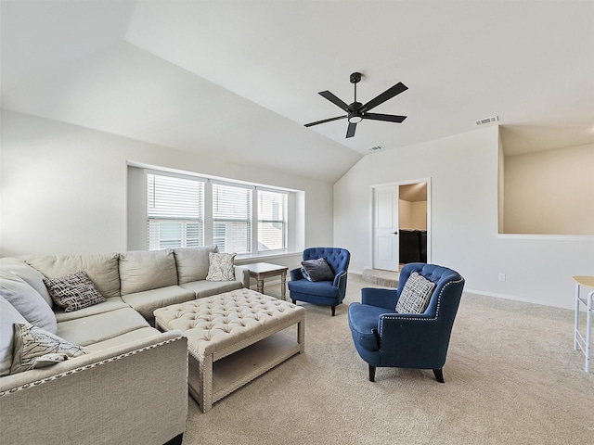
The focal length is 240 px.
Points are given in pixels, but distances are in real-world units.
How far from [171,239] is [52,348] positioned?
9.94 feet

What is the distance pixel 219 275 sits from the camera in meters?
3.41

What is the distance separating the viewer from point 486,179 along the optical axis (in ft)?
13.8

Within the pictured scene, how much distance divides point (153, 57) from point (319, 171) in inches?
156

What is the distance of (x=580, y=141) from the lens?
4.56 metres

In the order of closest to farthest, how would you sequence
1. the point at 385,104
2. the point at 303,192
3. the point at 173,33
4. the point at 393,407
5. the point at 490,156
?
1. the point at 393,407
2. the point at 173,33
3. the point at 385,104
4. the point at 490,156
5. the point at 303,192

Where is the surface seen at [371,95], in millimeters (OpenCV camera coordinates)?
(985, -1682, 3129)

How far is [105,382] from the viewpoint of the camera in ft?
3.37

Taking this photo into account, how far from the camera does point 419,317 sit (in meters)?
1.77

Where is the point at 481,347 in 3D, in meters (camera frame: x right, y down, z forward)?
(1.89, 1.28, 2.43)

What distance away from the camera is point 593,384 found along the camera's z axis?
1.85m

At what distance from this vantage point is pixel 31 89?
2.34m

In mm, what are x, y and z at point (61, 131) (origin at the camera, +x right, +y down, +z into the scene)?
(-2760, -1072, 2785)

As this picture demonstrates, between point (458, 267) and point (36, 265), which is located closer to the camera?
point (36, 265)

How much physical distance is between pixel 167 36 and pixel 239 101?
1157mm

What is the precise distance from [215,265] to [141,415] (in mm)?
2412

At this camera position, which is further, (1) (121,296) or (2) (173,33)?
(1) (121,296)

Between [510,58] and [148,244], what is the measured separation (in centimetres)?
511

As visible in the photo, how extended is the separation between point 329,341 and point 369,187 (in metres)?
4.21

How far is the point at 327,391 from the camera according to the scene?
1.79 m

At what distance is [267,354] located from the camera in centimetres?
218

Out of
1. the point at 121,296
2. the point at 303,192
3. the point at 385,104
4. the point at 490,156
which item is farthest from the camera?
the point at 303,192

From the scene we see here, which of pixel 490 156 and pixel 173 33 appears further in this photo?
pixel 490 156
